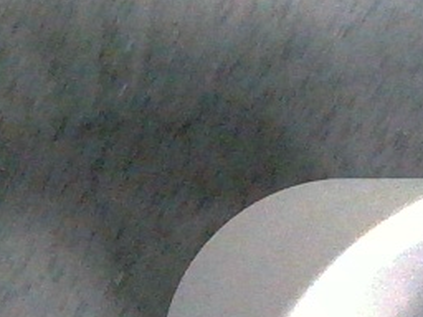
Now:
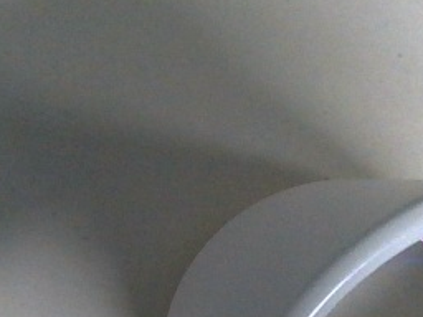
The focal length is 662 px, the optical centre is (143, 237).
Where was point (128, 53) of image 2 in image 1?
out of view
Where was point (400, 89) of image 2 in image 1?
out of view
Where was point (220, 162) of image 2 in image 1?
out of view
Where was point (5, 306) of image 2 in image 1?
out of view
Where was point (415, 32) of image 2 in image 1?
out of view
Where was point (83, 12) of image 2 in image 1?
out of view
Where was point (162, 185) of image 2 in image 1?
out of view
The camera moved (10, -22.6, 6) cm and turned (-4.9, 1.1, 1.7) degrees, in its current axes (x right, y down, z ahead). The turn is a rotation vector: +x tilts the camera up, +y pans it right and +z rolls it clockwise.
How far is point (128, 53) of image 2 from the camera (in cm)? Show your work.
Same point in image 1: out of view, so can't triangulate
Estimated depth ≈ 15.6 cm
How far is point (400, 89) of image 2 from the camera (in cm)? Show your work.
Same point in image 1: out of view, so can't triangulate
Estimated depth ≈ 16.2 cm
